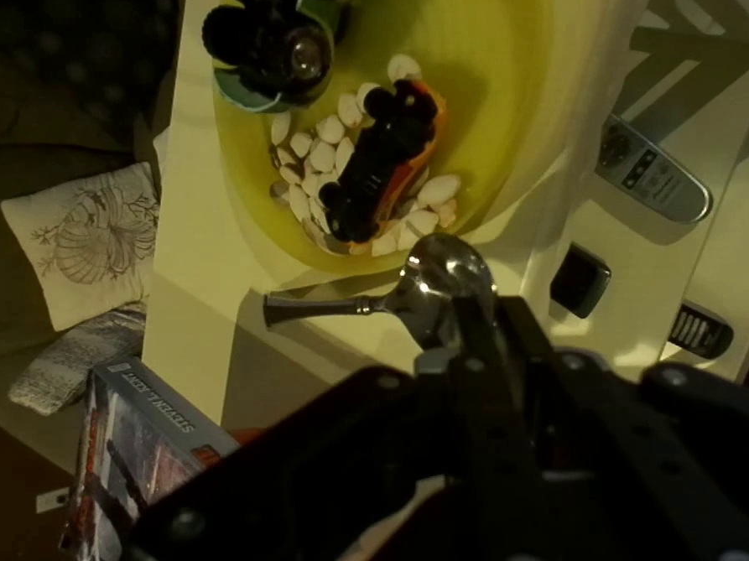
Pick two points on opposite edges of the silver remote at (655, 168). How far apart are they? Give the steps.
Physical size ≈ 4.6 cm
Edges: (634, 198), (667, 153)
Apparent size = √((667 - 634)² + (198 - 153)²) = 56 px
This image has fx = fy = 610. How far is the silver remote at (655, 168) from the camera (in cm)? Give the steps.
Depth = focal length · physical size / apparent size = 610 · 4.6 / 56 = 50.1 cm
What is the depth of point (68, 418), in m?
1.73
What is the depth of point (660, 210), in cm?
49.8
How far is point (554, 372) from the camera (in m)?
0.12
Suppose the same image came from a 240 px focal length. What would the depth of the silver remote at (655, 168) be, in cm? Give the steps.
Depth = focal length · physical size / apparent size = 240 · 4.6 / 56 = 19.7 cm
